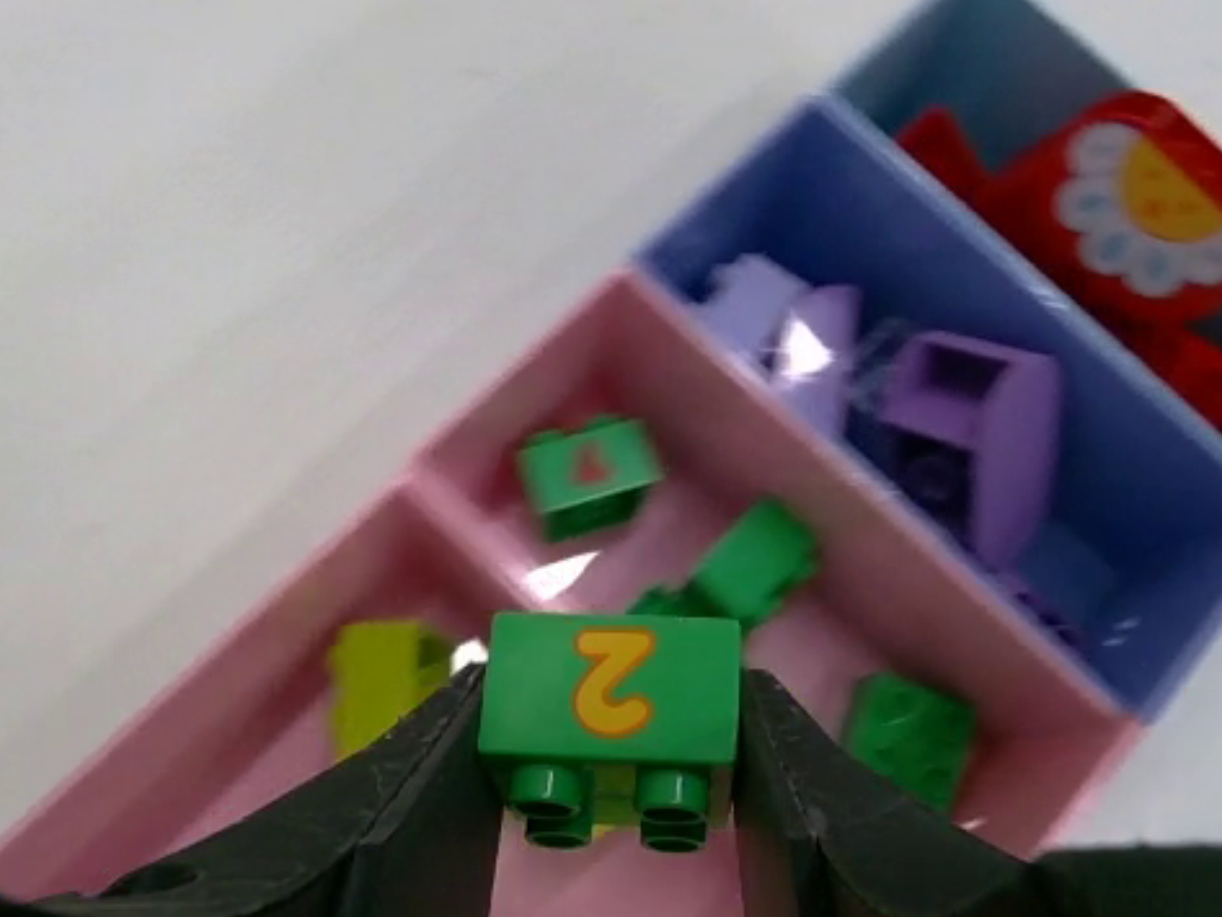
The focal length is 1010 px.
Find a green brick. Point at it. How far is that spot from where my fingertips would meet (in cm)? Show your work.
Where the fingertips would meet: pixel (613, 688), depth ~ 14.9 cm
Green brick: pixel (585, 479), depth ~ 26.8 cm
Forward = object depth - fingertip depth = 26.8 - 14.9 = 11.9 cm
Right of the fingertips ~ -1.2 cm
Down from the fingertips ~ -4.2 cm
Straight-line distance = sqrt(forward**2 + right**2 + down**2) = sqrt(11.9**2 + (-1.2)**2 + (-4.2)**2) = 12.7 cm
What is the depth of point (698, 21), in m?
0.353
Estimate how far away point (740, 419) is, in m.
0.256
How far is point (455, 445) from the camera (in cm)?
24.0
